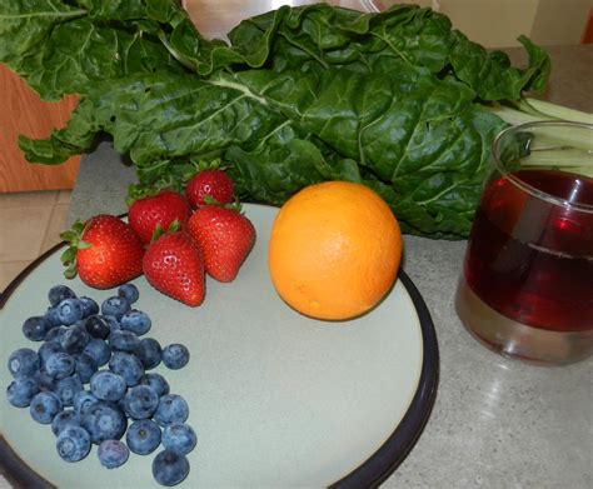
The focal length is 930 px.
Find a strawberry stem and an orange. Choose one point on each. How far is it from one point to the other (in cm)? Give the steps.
Strawberry stem: pixel (73, 248), depth ≈ 55.0 cm
Orange: pixel (334, 250), depth ≈ 49.8 cm
Offset across the image ≈ 15.3 cm
Depth offset = 55.0 - 49.8 = 5.2 cm
Straight-line distance = sqrt(offset across the image^2 + depth offset^2) = sqrt(15.3^2 + 5.2^2) = 16.2 cm
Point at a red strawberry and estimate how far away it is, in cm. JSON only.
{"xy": [103, 252], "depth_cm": 54.0}
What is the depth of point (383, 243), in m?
0.510
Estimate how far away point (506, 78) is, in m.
0.585
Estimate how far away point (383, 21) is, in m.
0.574
